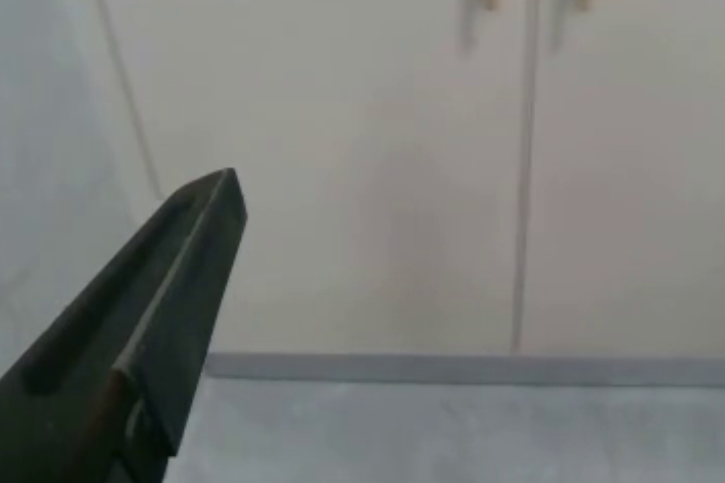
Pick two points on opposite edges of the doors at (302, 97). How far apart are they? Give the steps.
Actual size ≈ 39.2 cm
Endpoints: (136, 97), (521, 97)
Apparent size = 521 - 136 = 385 px
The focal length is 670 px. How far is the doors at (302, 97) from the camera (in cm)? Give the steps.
Distance = focal length * actual size / apparent size = 670 * 39.2 / 385 = 68.2 cm
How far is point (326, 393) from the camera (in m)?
0.953
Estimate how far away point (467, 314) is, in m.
0.837
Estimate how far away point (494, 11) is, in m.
0.621
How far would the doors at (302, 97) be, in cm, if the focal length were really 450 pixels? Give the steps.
Distance = focal length * actual size / apparent size = 450 * 39.2 / 385 = 45.8 cm
